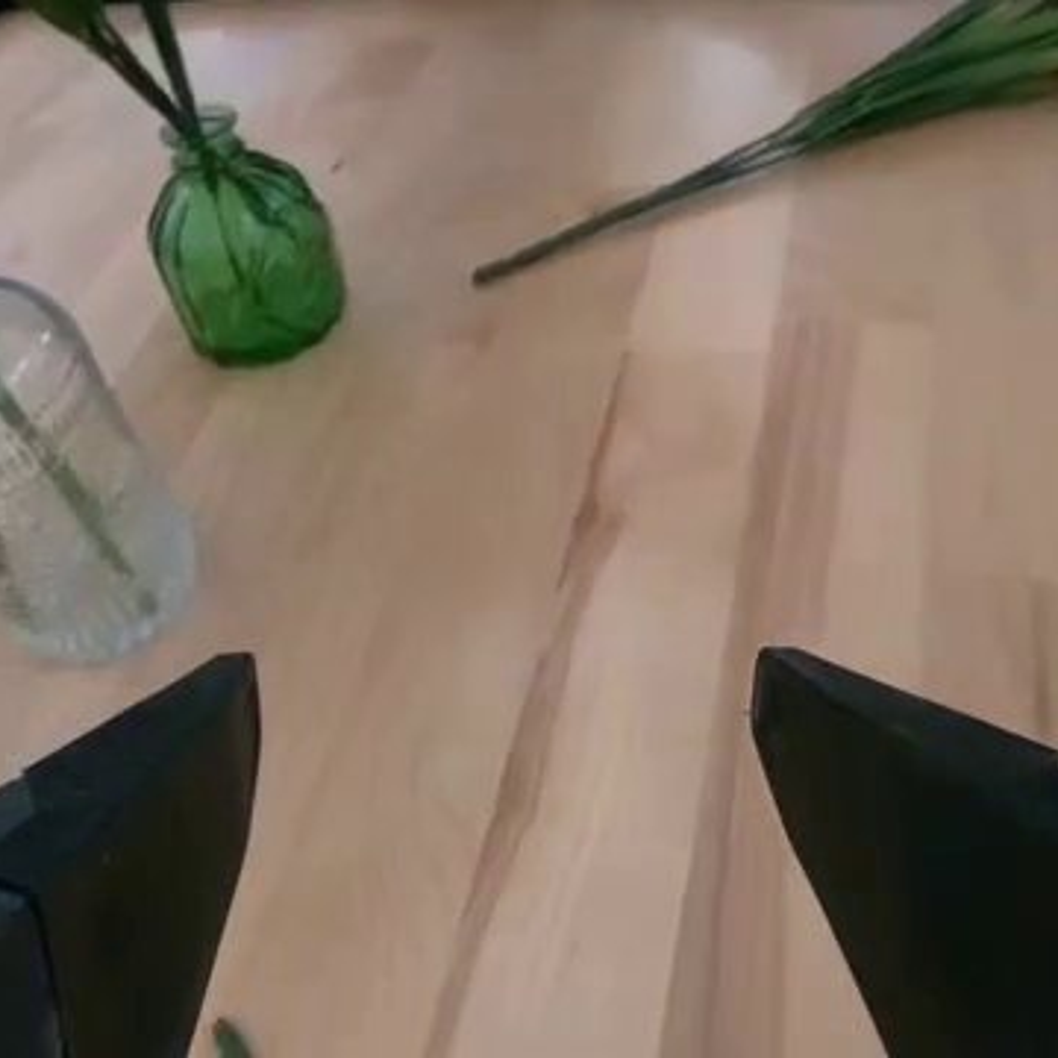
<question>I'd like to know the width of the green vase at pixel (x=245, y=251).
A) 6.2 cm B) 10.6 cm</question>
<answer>A) 6.2 cm</answer>
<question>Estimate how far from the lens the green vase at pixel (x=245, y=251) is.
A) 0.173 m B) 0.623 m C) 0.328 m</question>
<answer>C) 0.328 m</answer>
